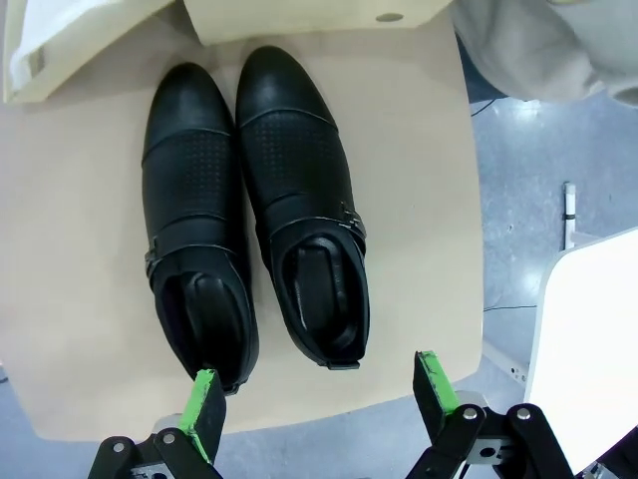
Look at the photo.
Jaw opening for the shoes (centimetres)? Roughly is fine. 8cm
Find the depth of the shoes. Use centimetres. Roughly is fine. 25cm
